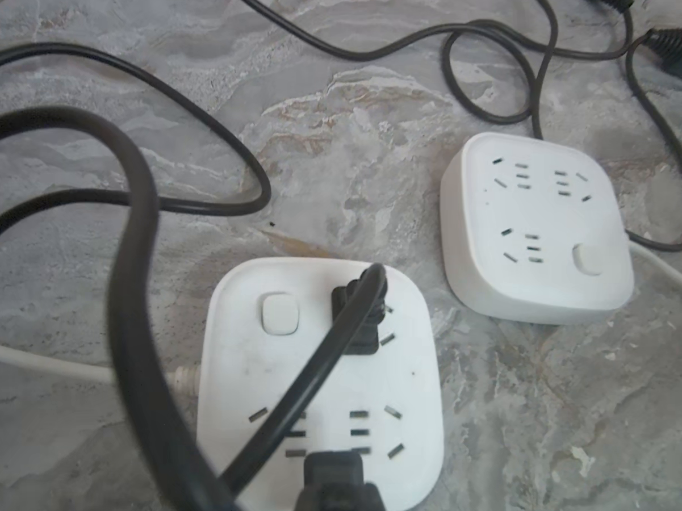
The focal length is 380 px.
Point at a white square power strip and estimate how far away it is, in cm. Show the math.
Location: (532, 229)
Edge pixels: (536, 139), (536, 322)
Apparent size = 322 - 139 = 183 px
True size ≈ 9.8 cm
Distance = focal length * true size / apparent size = 380 * 9.8 / 183 = 20.3 cm
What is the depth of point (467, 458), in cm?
18.1
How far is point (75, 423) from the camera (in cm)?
15.5
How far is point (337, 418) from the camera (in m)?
0.146
